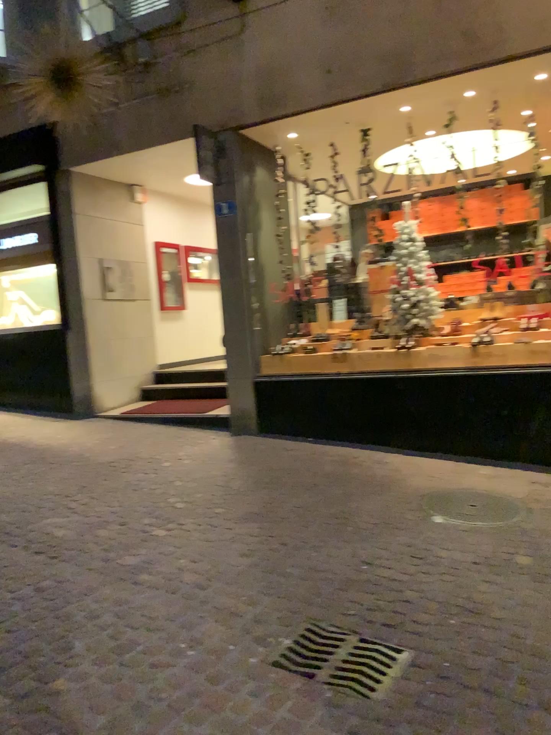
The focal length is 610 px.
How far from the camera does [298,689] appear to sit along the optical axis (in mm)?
2277

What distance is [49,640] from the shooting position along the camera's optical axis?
2.56m

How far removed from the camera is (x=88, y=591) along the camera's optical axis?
118 inches

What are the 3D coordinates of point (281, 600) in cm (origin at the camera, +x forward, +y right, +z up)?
(292, 3, -115)

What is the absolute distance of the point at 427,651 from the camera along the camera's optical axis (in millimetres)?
2494

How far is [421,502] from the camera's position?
423cm

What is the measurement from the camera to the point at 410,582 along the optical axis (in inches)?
121

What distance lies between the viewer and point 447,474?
195 inches

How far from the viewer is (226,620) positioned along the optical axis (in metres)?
2.74

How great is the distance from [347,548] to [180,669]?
1371 mm

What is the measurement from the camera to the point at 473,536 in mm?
3621

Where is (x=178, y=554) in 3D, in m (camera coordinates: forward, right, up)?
(3.42, -0.54, -1.10)

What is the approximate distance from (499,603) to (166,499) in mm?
2342

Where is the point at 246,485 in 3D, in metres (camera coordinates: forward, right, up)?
(4.66, -0.21, -0.96)

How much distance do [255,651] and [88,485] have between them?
2.51 meters
